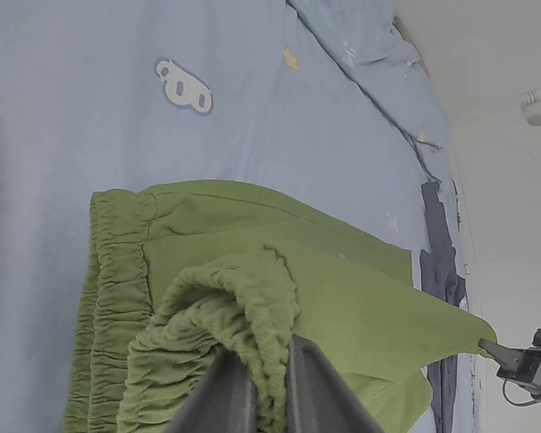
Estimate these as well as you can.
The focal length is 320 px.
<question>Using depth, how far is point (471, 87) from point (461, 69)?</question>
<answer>~15.1 centimeters</answer>
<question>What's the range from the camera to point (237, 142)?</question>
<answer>~25.5 centimeters</answer>
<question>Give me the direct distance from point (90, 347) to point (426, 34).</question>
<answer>~189.7 centimeters</answer>
